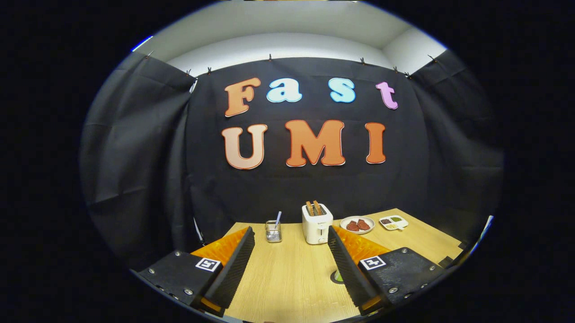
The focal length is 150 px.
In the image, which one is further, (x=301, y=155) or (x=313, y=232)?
(x=301, y=155)

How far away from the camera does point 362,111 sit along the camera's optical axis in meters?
0.847

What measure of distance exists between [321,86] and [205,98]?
83.5 cm

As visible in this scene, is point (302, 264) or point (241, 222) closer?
point (302, 264)

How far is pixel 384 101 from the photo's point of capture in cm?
85.3

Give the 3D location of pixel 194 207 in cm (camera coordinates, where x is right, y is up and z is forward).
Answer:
(-67.6, -31.6, 82.9)

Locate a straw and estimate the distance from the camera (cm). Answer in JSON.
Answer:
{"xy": [278, 218], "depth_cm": 66.7}

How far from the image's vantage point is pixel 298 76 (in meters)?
0.832

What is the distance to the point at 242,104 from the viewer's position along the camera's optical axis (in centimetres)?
83.2

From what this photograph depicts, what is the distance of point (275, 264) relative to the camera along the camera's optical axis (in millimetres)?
440

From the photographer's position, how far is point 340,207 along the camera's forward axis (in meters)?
0.858

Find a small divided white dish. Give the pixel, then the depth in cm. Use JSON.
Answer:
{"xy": [393, 221], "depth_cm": 63.4}

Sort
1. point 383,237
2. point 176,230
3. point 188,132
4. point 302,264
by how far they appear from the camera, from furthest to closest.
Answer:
point 188,132 > point 176,230 > point 383,237 > point 302,264

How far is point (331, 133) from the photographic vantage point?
841 mm

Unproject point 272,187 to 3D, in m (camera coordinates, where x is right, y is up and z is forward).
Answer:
(-0.108, -0.136, 0.847)

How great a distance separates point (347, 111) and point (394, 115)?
0.429m

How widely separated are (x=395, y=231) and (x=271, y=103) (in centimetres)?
110.0

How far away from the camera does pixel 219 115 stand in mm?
831

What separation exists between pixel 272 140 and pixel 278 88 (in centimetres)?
41.3

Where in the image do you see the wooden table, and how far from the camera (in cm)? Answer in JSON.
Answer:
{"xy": [287, 273], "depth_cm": 38.1}
